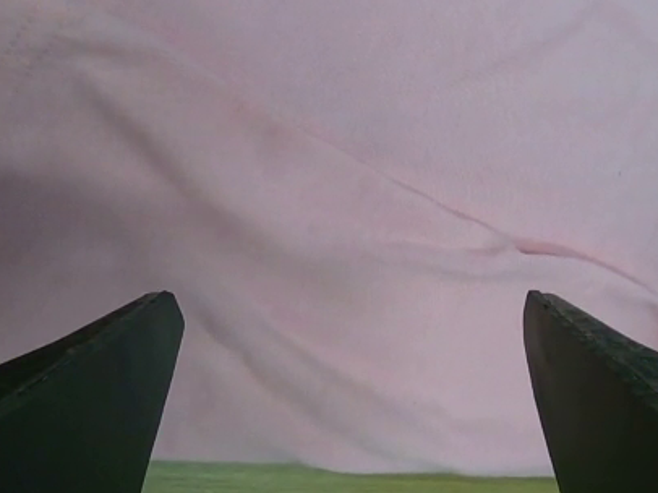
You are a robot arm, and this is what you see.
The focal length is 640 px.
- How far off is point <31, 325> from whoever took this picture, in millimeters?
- 174 millimeters, roughly.
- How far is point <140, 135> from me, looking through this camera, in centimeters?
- 17.9 centimeters.
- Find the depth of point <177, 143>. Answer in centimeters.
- The camera is 18.5 centimeters from point <177, 143>.
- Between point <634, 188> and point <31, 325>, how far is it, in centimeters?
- 27.7 centimeters or so.
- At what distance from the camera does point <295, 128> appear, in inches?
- It's roughly 8.0 inches from the lens.
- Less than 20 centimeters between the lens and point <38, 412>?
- Yes
